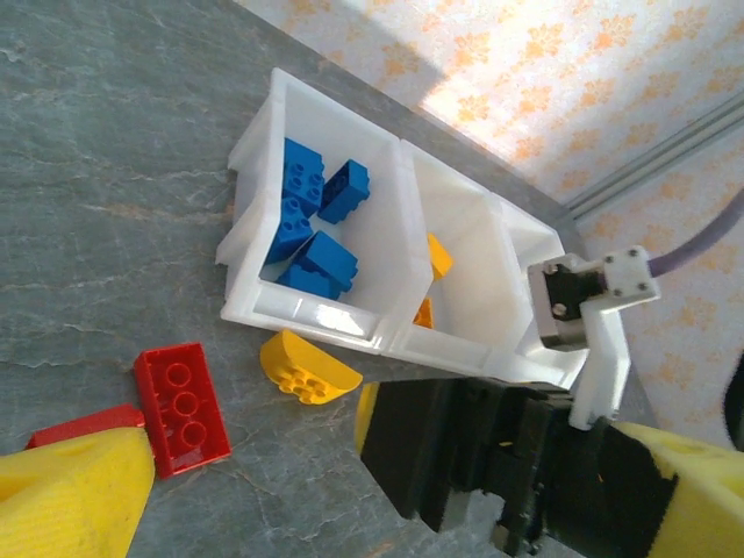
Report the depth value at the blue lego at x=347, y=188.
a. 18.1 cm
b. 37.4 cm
b

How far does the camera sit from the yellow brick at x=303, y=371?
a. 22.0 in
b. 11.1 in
b

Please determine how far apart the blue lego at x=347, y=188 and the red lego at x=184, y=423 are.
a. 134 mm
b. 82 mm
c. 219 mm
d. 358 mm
c

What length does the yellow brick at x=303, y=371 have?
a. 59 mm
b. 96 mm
a

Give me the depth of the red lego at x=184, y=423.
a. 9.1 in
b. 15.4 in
a

